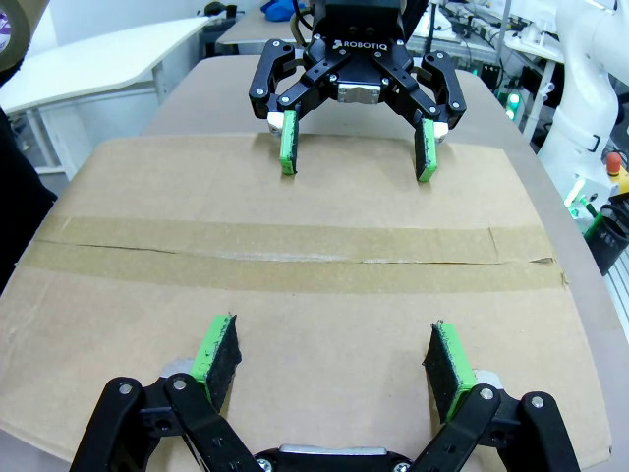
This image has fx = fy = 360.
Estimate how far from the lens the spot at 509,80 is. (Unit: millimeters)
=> It's about 1761mm away.
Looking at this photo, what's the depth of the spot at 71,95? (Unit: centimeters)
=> 63.4cm from the camera.
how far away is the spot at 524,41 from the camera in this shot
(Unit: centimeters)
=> Its depth is about 126.4cm.
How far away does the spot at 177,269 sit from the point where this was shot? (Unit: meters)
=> That's 0.181m.
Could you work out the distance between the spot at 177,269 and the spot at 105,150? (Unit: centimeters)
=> Close to 16.5cm.
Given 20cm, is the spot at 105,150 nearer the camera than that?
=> Nope
